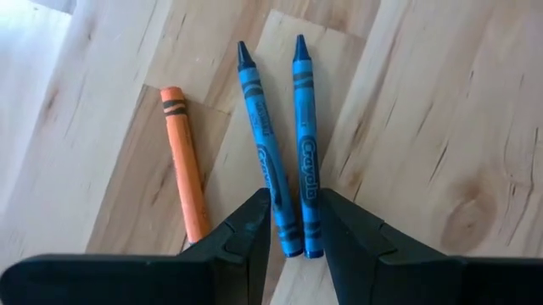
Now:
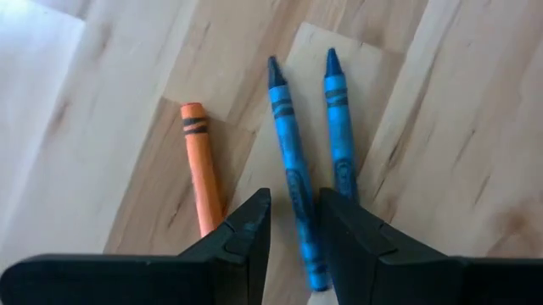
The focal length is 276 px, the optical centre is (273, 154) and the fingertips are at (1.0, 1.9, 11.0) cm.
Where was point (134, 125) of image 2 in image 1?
[119, 111]
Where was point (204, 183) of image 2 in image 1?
[184, 162]
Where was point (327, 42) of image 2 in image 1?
[295, 28]
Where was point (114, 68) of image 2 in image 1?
[100, 57]
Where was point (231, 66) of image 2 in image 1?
[206, 53]
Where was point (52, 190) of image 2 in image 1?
[44, 176]
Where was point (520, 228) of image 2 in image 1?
[476, 196]
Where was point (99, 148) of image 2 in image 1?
[87, 134]
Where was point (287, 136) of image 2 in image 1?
[256, 115]
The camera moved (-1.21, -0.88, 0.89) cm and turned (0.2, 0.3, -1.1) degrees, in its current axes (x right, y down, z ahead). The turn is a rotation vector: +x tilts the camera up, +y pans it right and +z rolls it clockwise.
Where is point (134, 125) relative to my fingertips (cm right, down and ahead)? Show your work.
Match in image 1: (119, 111)
Lens distortion: small
Without the rotation = (119, 111) rotated by (-0.2, -0.3, 1.1) degrees = (118, 109)
Shift in x = 118 - 134 = -16 px
Pixels from centre = 118 - 273 = -155 px
Depth = (focal length * move right - pixels from centre * move ahead) / shift = (276 * (-1.21) - (-155) * 0.89) / (-16) = (-333.96 - (-137.95)) / (-16) = -196.01 / (-16) = 12.3 cm
Right of the camera = (x - centre x) * depth / focal length = (134 - 273) * 12.3 / 276 = -6.2 cm
Down from the camera = (y - centre y) * depth / focal length = (125 - 154) * 12.3 / 276 = -1.3 cm
Offset = (right, down, depth) - fingertips = (-6.2, -1.3, 12.3) - (1.0, 1.9, 11.0) = (-7.2, -3.2, 1.3) cm
Would closing now pinch that exact spot? no
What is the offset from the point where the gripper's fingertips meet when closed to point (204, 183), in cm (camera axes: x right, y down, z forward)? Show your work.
Match in image 1: (184, 162)
Lens distortion: small
Without the rotation = (184, 162) rotated by (-0.2, -0.3, 1.1) degrees = (182, 161)
Shift in x = 182 - 204 = -22 px
Pixels from centre = 182 - 273 = -91 px
Depth = (focal length * move right - pixels from centre * move ahead) / shift = (276 * (-1.21) - (-91) * 0.89) / (-22) = (-333.96 - (-80.99)) / (-22) = -252.97 / (-22) = 11.5 cm
Right of the camera = (x - centre x) * depth / focal length = (204 - 273) * 11.5 / 276 = -2.9 cm
Down from the camera = (y - centre y) * depth / focal length = (183 - 154) * 11.5 / 276 = 1.2 cm
Offset = (right, down, depth) - fingertips = (-2.9, 1.2, 11.5) - (1.0, 1.9, 11.0) = (-3.9, -0.7, 0.5) cm
Would closing now pinch that exact spot? maybe
